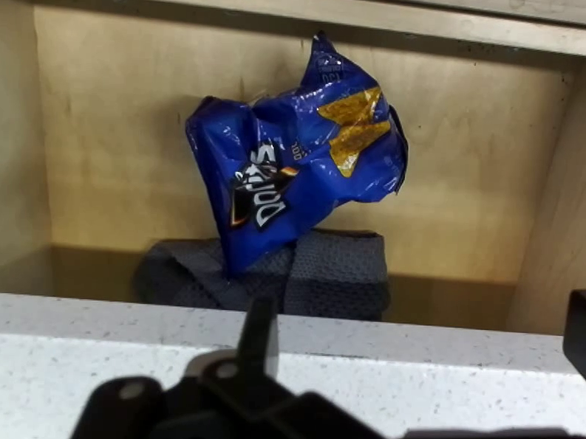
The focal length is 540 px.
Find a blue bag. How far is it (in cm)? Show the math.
Location: (301, 151)
Endpoints: (208, 191), (384, 98)
Apparent size = sqrt((384 - 208)^2 + (191 - 98)^2) = 199 px
Physical size: about 11.5 cm
Distance = focal length * physical size / apparent size = 540 * 11.5 / 199 = 31.2 cm
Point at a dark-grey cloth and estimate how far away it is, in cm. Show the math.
Location: (324, 275)
Endpoints: (139, 266), (386, 277)
Apparent size = sqrt((386 - 139)^2 + (277 - 266)^2) = 247 px
Physical size: about 16.7 cm
Distance = focal length * physical size / apparent size = 540 * 16.7 / 247 = 36.5 cm
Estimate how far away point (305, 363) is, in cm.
24.6
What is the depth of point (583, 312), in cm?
15.1
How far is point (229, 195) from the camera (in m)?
0.318
